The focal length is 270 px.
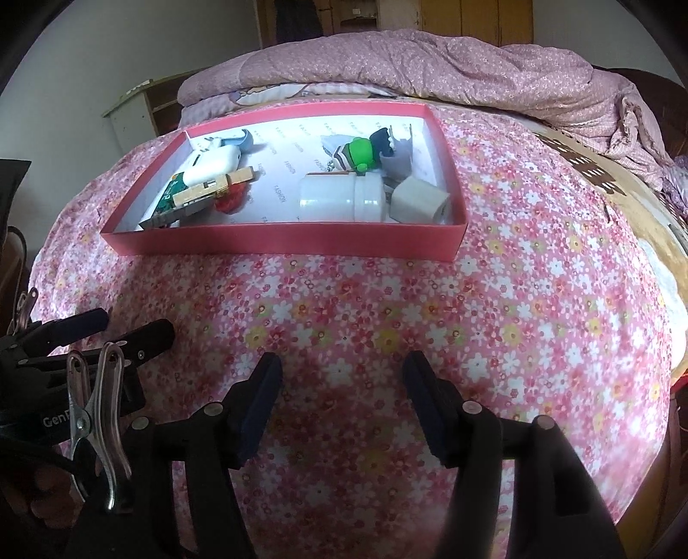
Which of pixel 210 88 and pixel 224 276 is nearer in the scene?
pixel 224 276

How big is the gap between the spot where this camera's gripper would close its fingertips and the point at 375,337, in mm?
19

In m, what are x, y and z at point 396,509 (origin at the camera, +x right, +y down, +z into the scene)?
(0.023, 0.098, 0.085)

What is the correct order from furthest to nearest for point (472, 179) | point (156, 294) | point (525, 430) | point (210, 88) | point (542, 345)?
point (210, 88) > point (472, 179) > point (156, 294) > point (542, 345) > point (525, 430)

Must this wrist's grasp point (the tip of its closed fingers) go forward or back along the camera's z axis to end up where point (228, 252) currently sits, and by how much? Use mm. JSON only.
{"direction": "forward", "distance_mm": 31}

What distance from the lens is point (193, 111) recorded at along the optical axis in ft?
2.119

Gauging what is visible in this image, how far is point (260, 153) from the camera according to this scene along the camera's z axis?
22.7 centimetres

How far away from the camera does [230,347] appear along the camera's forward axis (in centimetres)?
13.2

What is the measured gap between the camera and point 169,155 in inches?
8.81

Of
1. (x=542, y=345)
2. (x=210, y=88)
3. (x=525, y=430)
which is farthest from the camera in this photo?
(x=210, y=88)

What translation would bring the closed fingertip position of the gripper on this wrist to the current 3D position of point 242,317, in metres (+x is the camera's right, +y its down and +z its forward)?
(-0.058, -0.020, 0.011)

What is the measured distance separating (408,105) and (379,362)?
0.771ft

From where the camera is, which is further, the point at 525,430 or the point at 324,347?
the point at 324,347

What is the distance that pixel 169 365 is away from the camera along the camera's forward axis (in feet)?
0.420

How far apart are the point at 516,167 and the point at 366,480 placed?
0.828 feet

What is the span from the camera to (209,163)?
0.641 ft

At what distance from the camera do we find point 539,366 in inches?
4.26

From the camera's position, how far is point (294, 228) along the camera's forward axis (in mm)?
133

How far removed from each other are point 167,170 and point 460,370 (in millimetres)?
328

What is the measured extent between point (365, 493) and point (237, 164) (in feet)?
0.850

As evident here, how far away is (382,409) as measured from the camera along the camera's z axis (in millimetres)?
111

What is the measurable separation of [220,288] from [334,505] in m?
0.136

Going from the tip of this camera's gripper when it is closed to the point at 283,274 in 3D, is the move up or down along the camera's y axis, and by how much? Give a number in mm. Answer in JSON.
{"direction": "up", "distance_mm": 45}

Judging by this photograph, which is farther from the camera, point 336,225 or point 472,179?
point 472,179

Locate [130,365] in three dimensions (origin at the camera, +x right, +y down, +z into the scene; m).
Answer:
(-0.085, 0.030, 0.076)

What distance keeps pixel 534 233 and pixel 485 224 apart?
0.130 ft

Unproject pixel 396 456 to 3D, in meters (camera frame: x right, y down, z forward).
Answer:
(0.023, 0.074, 0.099)
